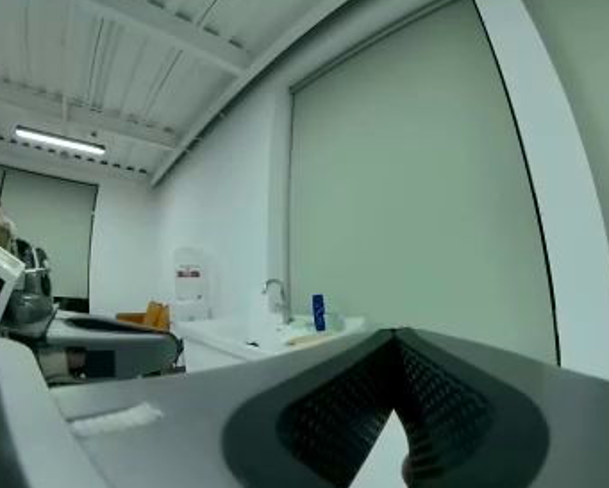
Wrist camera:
Check whether the distance from the camera to the spot at pixel x=368, y=131 is below 3 m.
yep
How far away does the spot at pixel x=168, y=152 sit from the point where this was shot (metres)? Tell me briefly.
About 3.88 m from the camera.
How far does the camera sit from the spot at pixel x=179, y=16 (metres)? Tell me briefly.
About 1.65 m.
how far between the spot at pixel x=300, y=142 and the spot at pixel x=549, y=24
I need it in metres. Tell me briefly.
Estimated: 1.71 m.
